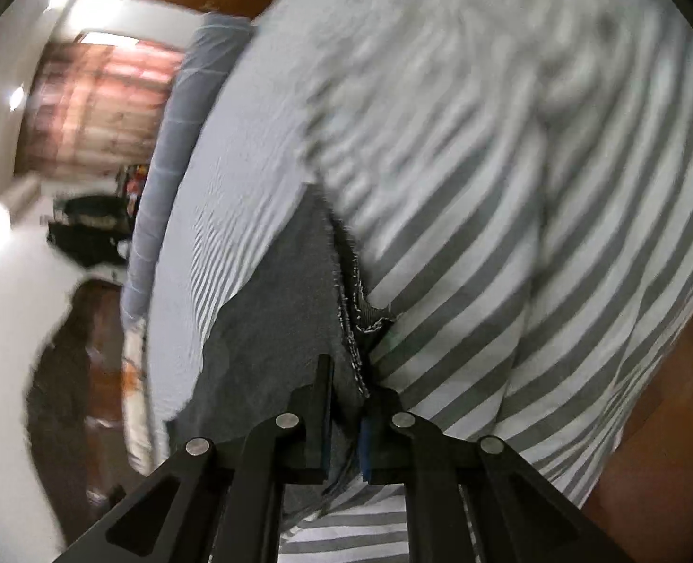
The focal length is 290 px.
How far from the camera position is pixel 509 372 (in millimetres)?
92

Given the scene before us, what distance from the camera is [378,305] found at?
0.438ft

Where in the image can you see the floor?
(664,440)

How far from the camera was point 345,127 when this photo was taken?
0.511 ft

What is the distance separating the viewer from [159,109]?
93.96 inches

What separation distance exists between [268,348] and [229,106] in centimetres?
52.4

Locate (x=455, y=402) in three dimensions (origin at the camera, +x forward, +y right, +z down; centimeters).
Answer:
(10.4, 4.4, 4.8)

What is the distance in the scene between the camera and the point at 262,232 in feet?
0.688

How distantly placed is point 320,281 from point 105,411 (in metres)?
1.659

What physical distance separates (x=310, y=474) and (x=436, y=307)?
0.258ft

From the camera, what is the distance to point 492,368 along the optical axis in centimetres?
9.5

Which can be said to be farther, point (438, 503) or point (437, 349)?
point (437, 349)

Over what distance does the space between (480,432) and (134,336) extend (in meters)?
1.378

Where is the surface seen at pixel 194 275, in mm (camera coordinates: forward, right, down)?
(367, -210, -9)

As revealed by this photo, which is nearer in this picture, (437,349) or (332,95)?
(437,349)

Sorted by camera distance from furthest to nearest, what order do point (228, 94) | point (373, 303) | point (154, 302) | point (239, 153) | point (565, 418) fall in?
point (154, 302) → point (228, 94) → point (239, 153) → point (373, 303) → point (565, 418)

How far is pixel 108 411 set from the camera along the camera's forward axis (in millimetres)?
1029

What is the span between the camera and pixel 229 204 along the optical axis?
0.288 meters
